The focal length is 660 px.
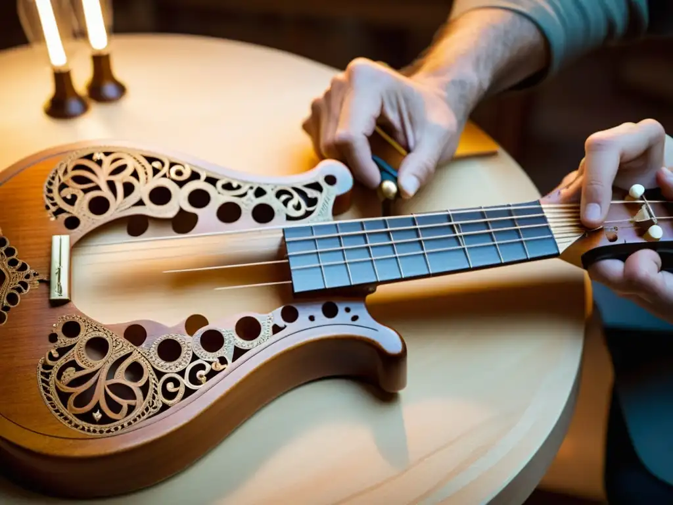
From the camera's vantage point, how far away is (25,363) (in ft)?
1.95

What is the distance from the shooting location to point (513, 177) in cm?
90

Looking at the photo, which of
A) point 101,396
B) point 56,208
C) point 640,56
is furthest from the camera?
point 640,56

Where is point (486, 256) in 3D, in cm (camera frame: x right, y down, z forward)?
(16, 0, 71)

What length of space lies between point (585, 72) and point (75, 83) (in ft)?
4.62

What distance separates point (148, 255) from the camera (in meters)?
0.70

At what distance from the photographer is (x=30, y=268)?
64cm

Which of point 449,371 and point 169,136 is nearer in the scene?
point 449,371

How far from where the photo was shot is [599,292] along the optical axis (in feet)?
3.19

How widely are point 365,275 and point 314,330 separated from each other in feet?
0.25

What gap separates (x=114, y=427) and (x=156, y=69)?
0.66 m

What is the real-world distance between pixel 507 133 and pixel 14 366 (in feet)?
5.02

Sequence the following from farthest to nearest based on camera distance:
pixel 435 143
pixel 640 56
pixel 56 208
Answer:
pixel 640 56
pixel 435 143
pixel 56 208

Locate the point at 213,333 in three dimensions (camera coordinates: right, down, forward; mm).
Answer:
(-118, 77, 633)

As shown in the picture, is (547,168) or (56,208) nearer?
(56,208)

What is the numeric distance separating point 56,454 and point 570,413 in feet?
1.64

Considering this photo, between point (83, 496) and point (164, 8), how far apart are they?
1.77 meters

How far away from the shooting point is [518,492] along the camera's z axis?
0.64 m

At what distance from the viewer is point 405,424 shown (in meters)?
0.65

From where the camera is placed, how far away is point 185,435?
23.0 inches

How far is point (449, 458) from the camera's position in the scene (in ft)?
2.05

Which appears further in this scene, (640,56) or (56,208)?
(640,56)

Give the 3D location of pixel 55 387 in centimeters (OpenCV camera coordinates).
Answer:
(-25, 12, 59)
